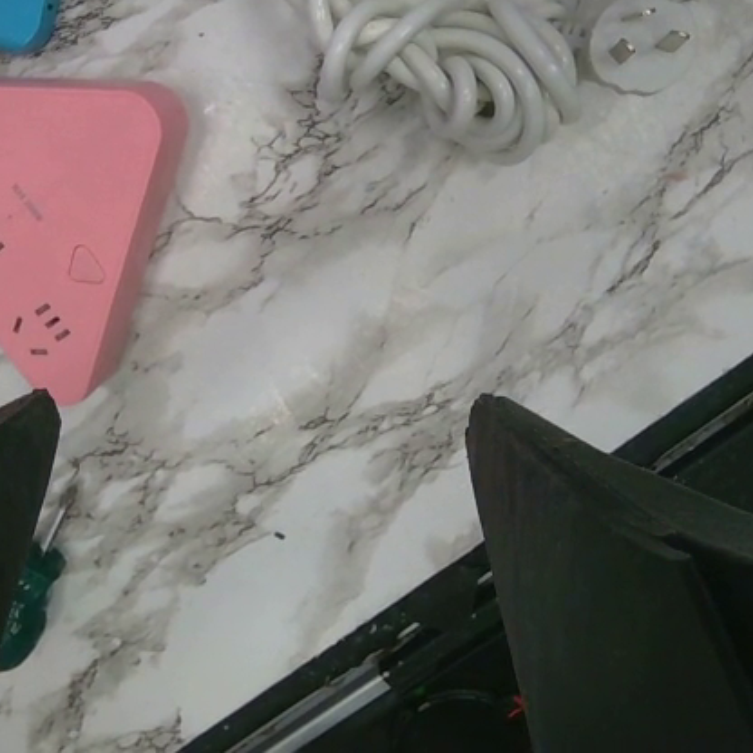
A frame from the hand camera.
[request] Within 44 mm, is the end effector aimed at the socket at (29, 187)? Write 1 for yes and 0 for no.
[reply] 0
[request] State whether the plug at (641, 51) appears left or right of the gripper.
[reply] right
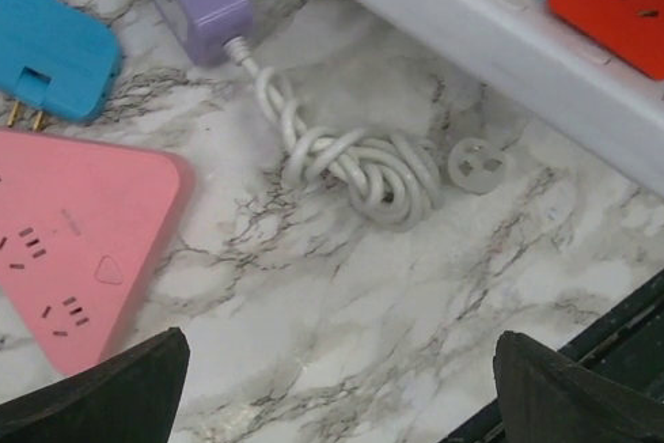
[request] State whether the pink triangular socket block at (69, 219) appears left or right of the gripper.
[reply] left
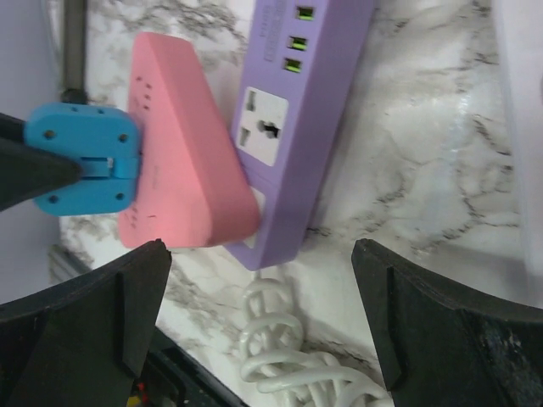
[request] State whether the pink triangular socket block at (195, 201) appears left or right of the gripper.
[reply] left
